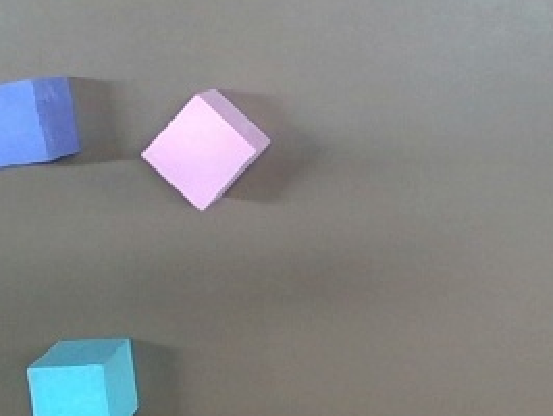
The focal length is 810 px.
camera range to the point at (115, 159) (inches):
26
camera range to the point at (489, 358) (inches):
25
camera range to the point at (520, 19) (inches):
23
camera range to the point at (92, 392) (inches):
25
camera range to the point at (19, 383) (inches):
28
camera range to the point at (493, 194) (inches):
24
